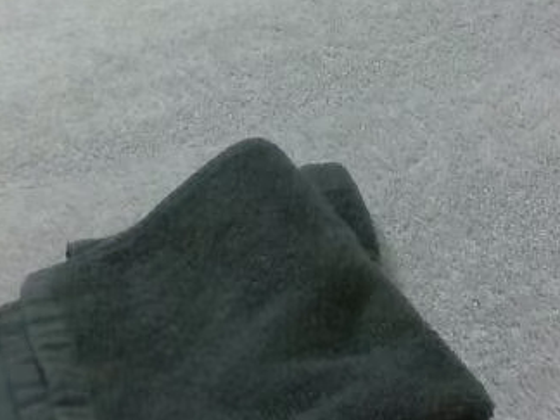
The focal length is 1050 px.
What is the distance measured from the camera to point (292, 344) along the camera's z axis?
355 millimetres

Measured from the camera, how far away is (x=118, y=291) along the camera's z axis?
404 millimetres

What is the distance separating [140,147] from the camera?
1.675 feet

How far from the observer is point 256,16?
565 mm

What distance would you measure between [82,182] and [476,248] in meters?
0.190

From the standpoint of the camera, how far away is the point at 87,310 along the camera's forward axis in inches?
15.63

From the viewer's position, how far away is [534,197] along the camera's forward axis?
0.432 m

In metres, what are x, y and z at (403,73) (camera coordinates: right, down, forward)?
(0.059, -0.066, 0.507)

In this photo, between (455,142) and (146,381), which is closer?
(146,381)

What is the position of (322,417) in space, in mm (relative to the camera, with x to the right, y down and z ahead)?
(13, 65, 325)

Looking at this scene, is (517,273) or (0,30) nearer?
(517,273)

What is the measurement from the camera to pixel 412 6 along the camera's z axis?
21.36 inches

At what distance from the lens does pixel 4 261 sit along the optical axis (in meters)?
0.476

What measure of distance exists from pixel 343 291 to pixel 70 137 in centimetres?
21.2

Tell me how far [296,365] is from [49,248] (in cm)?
17.0

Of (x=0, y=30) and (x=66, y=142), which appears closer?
(x=66, y=142)

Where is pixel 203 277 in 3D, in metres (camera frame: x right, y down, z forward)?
(-0.028, 0.025, 0.393)

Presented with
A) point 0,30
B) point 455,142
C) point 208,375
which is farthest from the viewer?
point 0,30

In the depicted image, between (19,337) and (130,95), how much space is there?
182 millimetres

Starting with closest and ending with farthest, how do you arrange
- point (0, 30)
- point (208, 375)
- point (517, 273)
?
point (208, 375) → point (517, 273) → point (0, 30)

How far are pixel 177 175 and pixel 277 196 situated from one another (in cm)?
10.4

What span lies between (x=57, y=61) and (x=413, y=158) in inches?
8.35

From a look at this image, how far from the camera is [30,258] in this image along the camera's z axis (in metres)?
0.474
